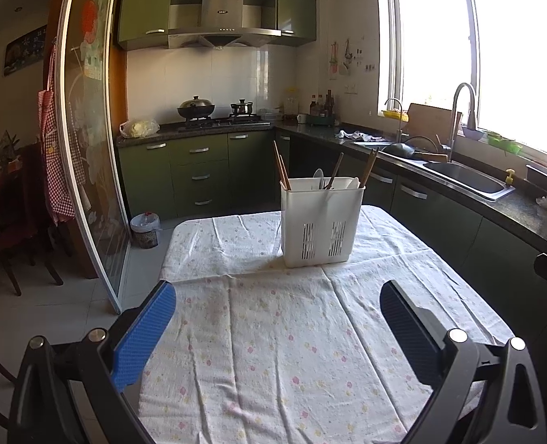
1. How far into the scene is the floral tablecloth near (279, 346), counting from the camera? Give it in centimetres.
31.6 cm
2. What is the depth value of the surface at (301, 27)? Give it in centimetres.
177.3 cm
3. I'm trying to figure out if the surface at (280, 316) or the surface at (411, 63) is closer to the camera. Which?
the surface at (280, 316)
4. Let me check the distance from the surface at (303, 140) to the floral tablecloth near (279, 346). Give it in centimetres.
145.7 cm
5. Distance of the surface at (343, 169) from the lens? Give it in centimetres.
124.5 cm
